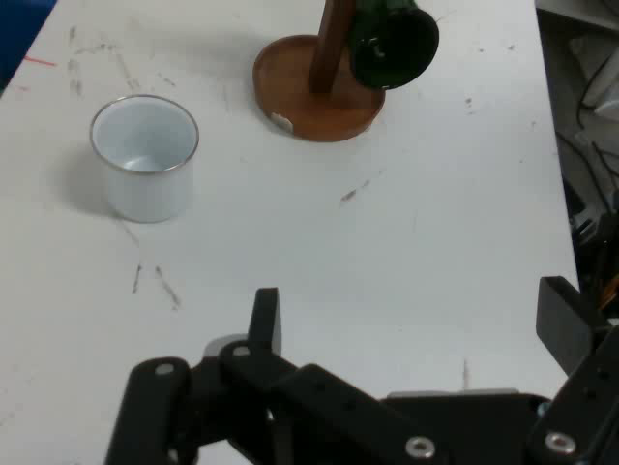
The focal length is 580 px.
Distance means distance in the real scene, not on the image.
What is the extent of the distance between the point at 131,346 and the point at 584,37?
172.7 cm

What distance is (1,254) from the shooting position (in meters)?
0.495

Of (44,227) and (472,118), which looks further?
(472,118)

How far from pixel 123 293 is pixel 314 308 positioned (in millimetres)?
165

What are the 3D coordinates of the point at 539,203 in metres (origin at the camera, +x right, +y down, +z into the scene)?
(0.250, -0.030, 0.643)

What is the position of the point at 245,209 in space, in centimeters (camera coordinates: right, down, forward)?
(-6.3, -2.1, 56.6)

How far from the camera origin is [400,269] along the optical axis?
56.5cm

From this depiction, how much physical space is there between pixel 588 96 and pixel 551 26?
279mm

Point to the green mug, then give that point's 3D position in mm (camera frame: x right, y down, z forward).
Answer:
(392,44), at (81, -185, 578)

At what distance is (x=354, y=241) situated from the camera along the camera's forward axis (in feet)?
1.874

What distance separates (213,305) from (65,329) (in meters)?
0.118

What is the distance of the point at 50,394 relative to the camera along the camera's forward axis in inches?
17.48

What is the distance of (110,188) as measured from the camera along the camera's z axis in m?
0.498

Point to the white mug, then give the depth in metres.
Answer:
(144, 158), 0.550 metres

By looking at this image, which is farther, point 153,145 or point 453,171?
point 453,171

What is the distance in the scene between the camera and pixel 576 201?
1377mm

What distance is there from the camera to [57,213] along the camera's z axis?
525 millimetres

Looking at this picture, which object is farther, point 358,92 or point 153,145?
point 358,92

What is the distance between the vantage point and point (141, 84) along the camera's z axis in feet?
2.059
